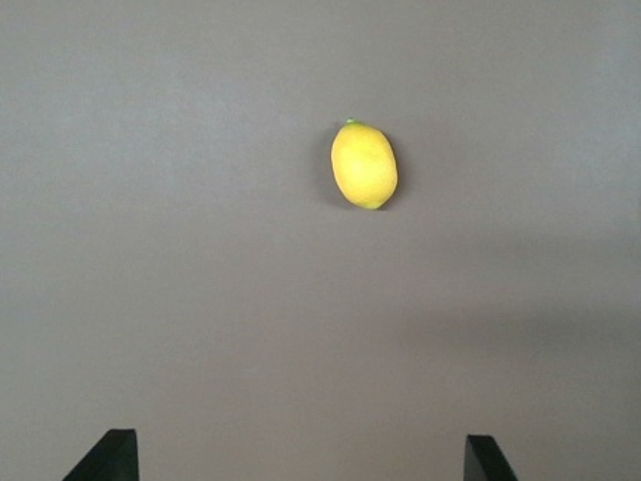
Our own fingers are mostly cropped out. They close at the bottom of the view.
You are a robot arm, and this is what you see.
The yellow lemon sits fifty-four centimetres from the camera.
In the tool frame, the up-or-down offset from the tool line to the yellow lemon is eleven centimetres up.
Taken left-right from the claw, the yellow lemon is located four centimetres right.
